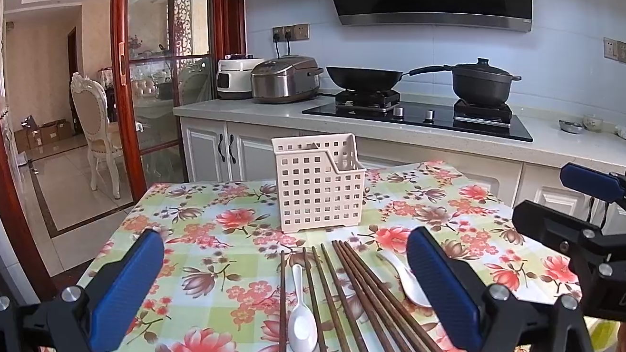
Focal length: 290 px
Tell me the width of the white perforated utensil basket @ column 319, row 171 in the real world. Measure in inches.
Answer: approximately 5.6 in
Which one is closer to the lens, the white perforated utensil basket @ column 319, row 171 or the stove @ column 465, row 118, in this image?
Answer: the white perforated utensil basket
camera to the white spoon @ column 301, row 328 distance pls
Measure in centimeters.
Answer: approximately 27.6 cm
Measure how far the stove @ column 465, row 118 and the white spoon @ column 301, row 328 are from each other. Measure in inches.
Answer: approximately 34.4 in
